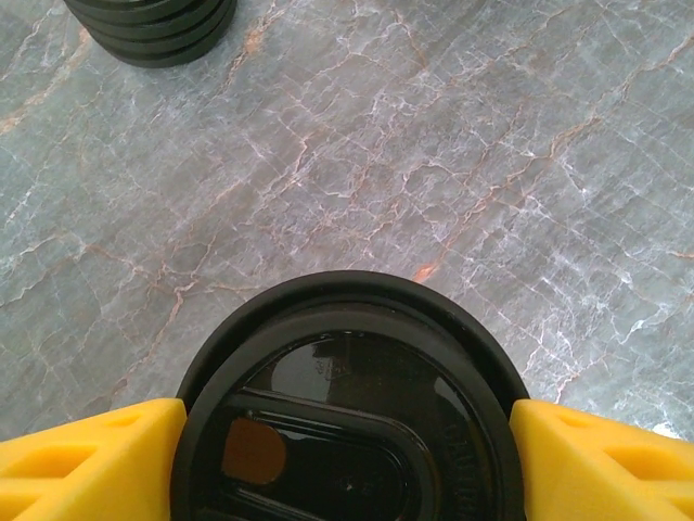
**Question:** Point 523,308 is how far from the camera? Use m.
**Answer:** 0.204 m

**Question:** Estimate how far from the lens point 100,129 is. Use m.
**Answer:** 0.254 m

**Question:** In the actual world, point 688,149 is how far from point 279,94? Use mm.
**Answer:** 210 mm

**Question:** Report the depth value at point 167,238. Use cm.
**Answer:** 23.6 cm

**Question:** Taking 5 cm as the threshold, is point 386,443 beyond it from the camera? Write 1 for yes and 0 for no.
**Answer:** 1

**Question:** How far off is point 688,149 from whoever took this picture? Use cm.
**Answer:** 20.4 cm

